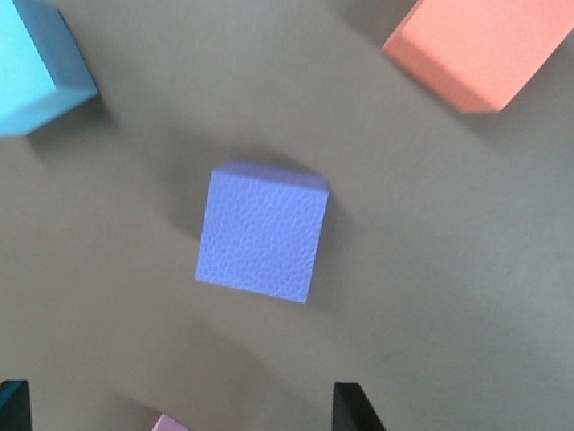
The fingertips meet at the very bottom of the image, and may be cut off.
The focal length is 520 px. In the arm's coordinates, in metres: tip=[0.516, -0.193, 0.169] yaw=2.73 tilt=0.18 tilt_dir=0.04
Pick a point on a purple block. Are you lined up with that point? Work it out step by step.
Purple block: pixel (264, 230)
Going straight down, the gripper lands at: (241, 267)
Gap right in the picture ≈ 0.019 m
Gap up in the picture ≈ 0.037 m
Picture right, in the arm's axes = (cos(yaw), sin(yaw)) = (cos(2.73), sin(2.73)) = (-0.916, 0.400)
Picture up, in the arm's axes = (-sin(yaw), cos(yaw)) = (-0.400, -0.916)
Move = gap right × picture right + gap up × picture up = 0.019 × (-0.916, 0.400) + 0.037 × (-0.400, -0.916) = (-0.032, -0.026) m
New position = tip + move = (0.516, -0.193) + (-0.032, -0.026) = (0.484, -0.219) m
Distance to move = √((-0.032)² + (-0.026)²) = 0.041 m
Lined up (within 0.02 m)? 0.041 ≥ 0.02, so no
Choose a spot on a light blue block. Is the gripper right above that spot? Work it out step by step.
Light blue block: pixel (5, 61)
Going straight down, the gripper lands at: (241, 267)
Gap right in the picture ≈ -0.119 m
Gap up in the picture ≈ 0.127 m
Picture right, in the arm's axes = (cos(yaw), sin(yaw)) = (cos(2.73), sin(2.73)) = (-0.916, 0.400)
Picture up, in the arm's axes = (-sin(yaw), cos(yaw)) = (-0.400, -0.916)
Move = gap right × picture right + gap up × picture up = -0.119 × (-0.916, 0.400) + 0.127 × (-0.400, -0.916) = (0.058, -0.164) m
New position = tip + move = (0.516, -0.193) + (0.058, -0.164) = (0.574, -0.357) m
Distance to move = √(0.058² + (-0.164)²) = 0.174 m
Lined up (within 0.02 m)? 0.174 ≥ 0.02, so no
